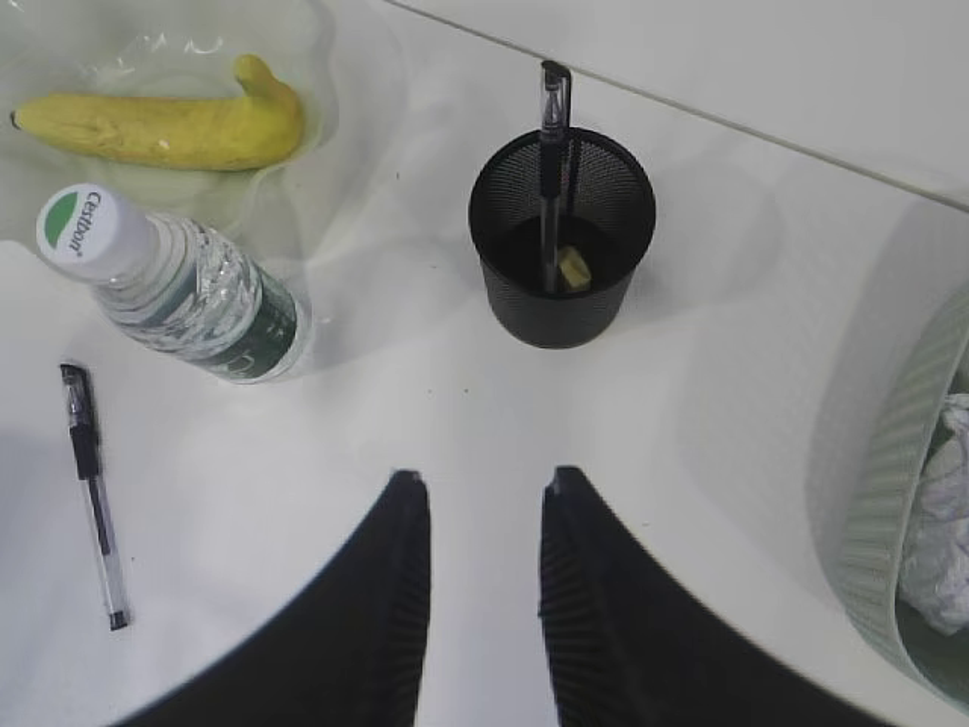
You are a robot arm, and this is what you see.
The approach-axis offset between the TCP and the small eraser at (574, 268) is 273 millimetres.
The side-to-side move that centers the gripper on the small eraser at (574, 268) is 55 millimetres to the right.
